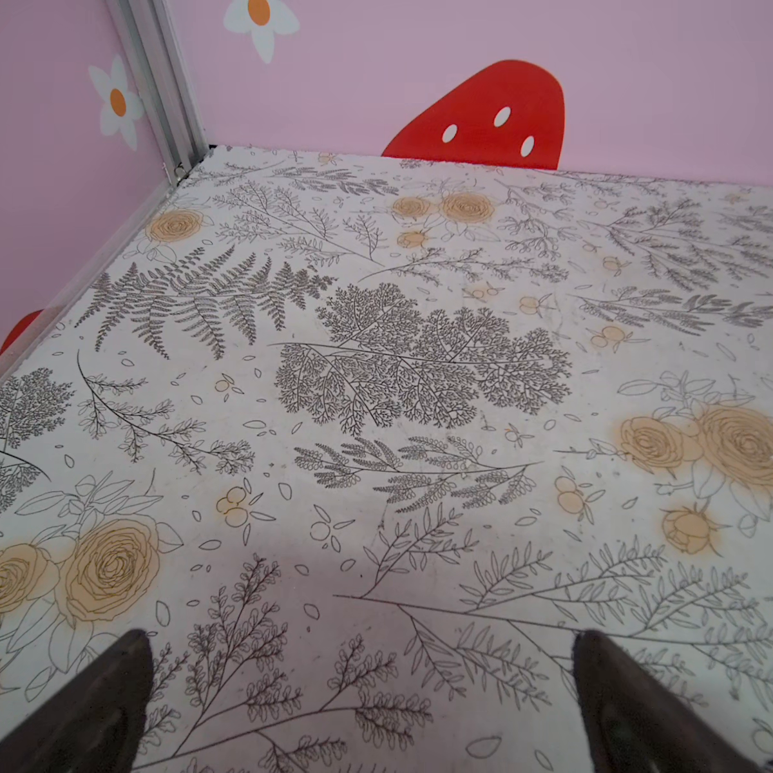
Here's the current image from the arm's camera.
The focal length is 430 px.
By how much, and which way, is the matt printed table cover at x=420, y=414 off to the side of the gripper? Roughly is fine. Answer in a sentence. It's 3 centimetres to the right.
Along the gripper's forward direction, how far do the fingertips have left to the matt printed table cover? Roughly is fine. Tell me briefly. Approximately 13 centimetres.
